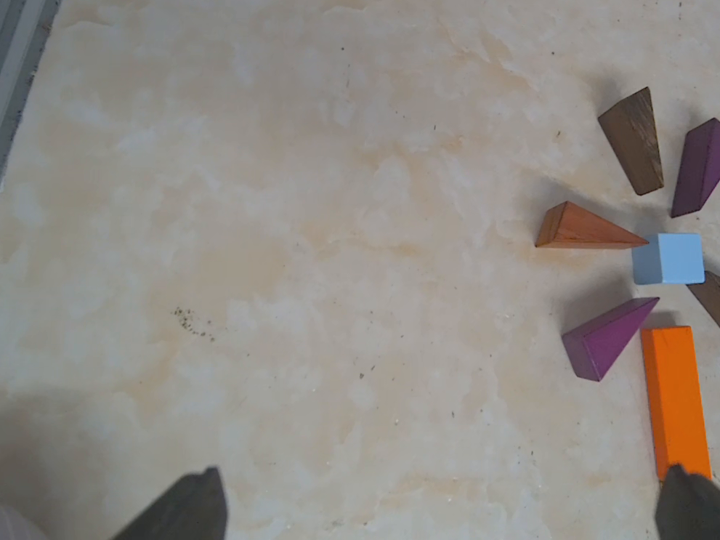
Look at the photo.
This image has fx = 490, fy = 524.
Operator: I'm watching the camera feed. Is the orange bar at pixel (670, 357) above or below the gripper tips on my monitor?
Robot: Above
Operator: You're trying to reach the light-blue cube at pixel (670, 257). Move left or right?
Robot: Right
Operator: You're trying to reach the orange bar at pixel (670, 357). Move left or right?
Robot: Right
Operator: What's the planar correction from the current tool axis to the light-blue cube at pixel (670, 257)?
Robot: 15.0 centimeters to the right, then 7.1 centimeters down
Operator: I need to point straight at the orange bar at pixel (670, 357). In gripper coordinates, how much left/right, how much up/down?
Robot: 15.2 centimeters to the right, then 12.7 centimeters down
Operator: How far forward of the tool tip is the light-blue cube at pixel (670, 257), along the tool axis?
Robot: Approximately 19.6 centimeters
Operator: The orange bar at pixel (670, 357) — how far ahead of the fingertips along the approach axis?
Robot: Approximately 17.4 centimeters
